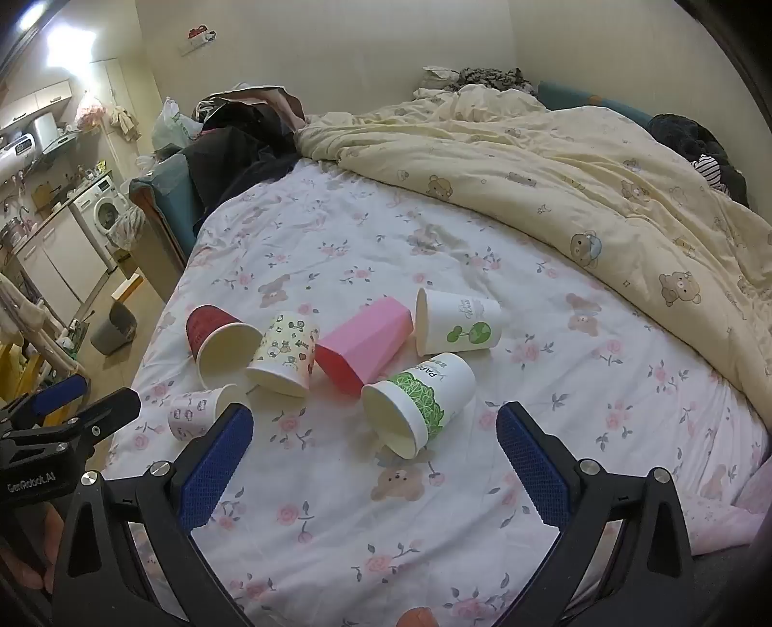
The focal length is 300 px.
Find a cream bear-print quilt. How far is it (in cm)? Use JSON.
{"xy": [325, 530], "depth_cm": 20.1}
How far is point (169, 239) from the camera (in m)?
0.532
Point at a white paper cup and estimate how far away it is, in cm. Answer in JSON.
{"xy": [408, 408], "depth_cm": 20.7}
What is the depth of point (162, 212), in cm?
48.8
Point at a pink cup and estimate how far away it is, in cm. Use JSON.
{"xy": [352, 356], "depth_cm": 26.2}
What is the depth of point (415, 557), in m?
0.168
